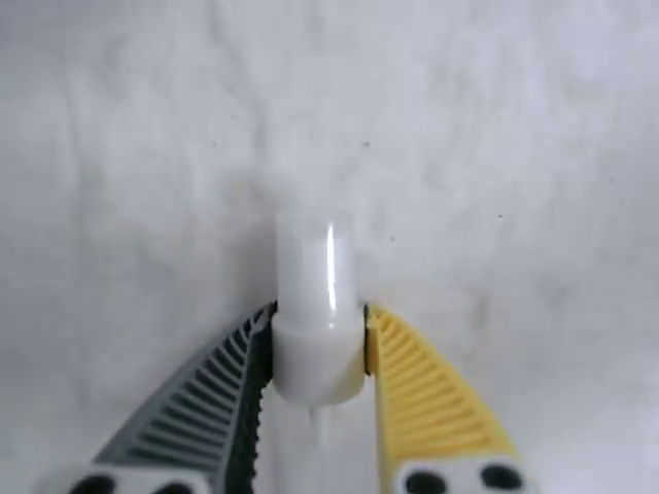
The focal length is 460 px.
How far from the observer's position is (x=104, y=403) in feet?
0.426

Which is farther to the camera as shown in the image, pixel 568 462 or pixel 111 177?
pixel 568 462

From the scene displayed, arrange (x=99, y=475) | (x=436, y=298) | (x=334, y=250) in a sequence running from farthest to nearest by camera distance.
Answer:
(x=436, y=298)
(x=334, y=250)
(x=99, y=475)

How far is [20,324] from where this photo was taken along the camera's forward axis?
0.396 ft

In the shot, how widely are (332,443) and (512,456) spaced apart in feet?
0.261

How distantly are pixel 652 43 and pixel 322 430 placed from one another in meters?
0.160

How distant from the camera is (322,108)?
0.127 metres

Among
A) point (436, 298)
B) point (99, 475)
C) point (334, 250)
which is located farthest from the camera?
point (436, 298)

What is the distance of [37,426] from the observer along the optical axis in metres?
0.127

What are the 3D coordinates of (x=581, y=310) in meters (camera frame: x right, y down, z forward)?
(0.085, 0.021, 0.159)

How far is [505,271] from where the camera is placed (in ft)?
0.490

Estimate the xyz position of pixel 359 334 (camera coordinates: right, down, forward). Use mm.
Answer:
(7, 22, 117)

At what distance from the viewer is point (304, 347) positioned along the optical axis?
112 mm

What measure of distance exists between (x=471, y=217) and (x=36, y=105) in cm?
12.1

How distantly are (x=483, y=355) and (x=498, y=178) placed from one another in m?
0.058

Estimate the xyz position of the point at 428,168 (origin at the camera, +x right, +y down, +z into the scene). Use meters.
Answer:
(0.029, -0.024, 0.137)

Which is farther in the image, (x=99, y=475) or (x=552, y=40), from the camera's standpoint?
(x=552, y=40)

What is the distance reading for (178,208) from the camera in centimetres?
12.4

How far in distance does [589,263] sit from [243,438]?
0.414 feet

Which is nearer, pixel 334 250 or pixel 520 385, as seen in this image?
pixel 334 250

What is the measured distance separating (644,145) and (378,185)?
91 millimetres

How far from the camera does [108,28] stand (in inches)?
4.45

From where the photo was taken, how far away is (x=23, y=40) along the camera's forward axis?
109 millimetres
